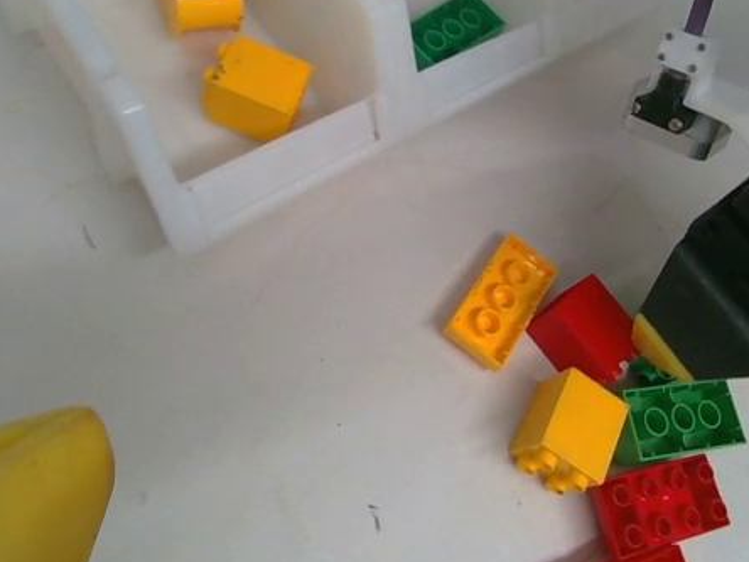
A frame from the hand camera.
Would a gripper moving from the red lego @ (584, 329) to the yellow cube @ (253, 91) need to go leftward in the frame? yes
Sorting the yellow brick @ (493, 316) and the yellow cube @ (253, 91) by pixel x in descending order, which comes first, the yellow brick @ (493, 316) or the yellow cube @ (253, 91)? the yellow brick
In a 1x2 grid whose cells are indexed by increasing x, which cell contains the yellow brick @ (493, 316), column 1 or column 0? column 1
